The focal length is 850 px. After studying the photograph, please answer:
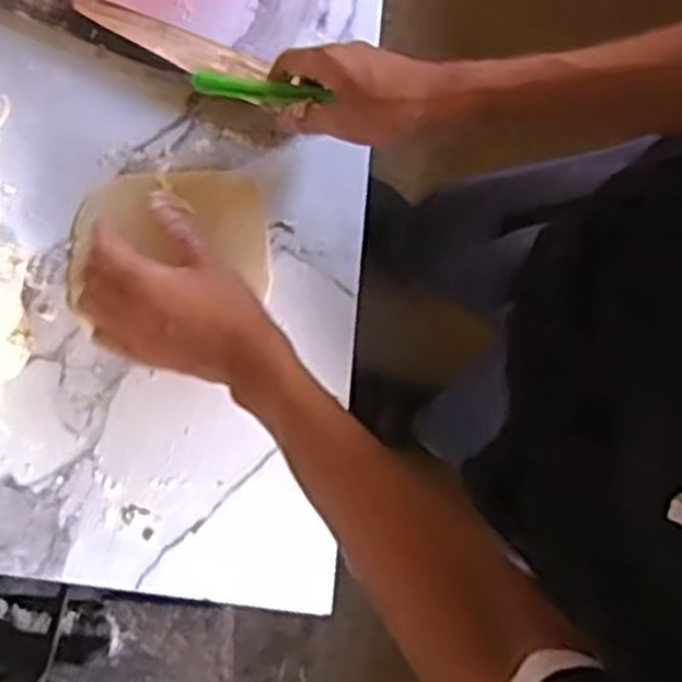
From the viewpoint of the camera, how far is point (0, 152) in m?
0.62

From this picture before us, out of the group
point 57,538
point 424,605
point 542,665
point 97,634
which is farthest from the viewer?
point 97,634

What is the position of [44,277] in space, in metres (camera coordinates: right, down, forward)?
(-0.225, -0.048, 0.628)

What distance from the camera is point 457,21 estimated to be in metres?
1.60

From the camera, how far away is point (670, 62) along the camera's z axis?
437 millimetres

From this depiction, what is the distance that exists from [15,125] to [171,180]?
13.2cm

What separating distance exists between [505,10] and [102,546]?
1.37m

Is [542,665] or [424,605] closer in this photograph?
[542,665]

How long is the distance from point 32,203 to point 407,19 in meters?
1.13

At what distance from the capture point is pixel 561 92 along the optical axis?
1.507 ft

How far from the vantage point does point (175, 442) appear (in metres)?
0.63

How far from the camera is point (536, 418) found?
0.50m

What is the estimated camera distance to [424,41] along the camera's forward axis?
5.189ft

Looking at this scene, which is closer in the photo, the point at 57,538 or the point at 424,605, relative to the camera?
the point at 424,605

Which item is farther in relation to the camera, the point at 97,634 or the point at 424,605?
the point at 97,634

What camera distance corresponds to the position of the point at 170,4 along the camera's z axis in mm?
639

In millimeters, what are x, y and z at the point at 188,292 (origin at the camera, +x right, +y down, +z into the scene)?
(-100, -32, 550)

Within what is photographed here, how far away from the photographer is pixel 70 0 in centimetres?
59.6

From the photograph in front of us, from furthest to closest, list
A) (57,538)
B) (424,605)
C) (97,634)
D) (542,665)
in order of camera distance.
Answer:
1. (97,634)
2. (57,538)
3. (424,605)
4. (542,665)

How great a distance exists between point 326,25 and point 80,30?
0.19 metres

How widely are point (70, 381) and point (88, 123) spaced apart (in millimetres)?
197

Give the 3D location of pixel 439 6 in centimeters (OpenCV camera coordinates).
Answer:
(19.2, -64.8, 158.4)

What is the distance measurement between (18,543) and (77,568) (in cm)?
4.7
